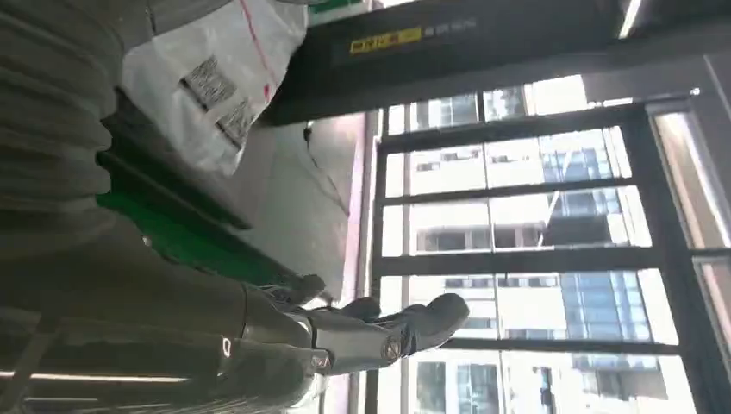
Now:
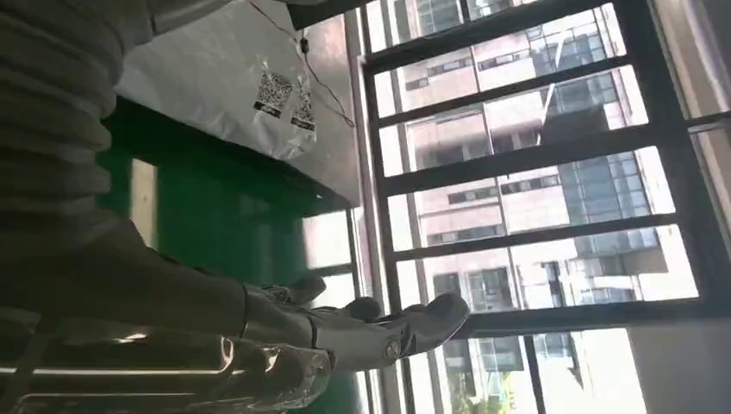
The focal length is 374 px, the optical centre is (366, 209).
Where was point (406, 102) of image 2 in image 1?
[415, 183]
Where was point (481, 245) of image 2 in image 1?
[472, 343]
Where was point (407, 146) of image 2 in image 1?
[409, 227]
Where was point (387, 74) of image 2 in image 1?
[400, 155]
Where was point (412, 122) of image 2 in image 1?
[418, 204]
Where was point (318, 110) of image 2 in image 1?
[314, 196]
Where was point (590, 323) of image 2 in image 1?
out of view
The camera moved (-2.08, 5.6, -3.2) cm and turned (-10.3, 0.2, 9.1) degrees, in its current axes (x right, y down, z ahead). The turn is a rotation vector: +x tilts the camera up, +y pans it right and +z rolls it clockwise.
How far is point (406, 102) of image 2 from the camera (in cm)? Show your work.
Same point in image 1: (415, 183)
Lens distortion: small
Corrected for the turn = (415, 183) rotated by (10.3, -0.2, -9.1) degrees = (405, 106)
Shift in y = 106 - 102 = 4 px, too small to triangulate
Depth by eye ≈ 335.0 cm
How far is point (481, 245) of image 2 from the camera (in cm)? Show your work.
Same point in image 1: (472, 343)
Lens distortion: small
Corrected for the turn = (472, 343) rotated by (10.3, -0.2, -9.1) degrees = (480, 254)
Shift in y = 254 - 245 = 9 px, too small to triangulate
Depth by eye ≈ 290.4 cm
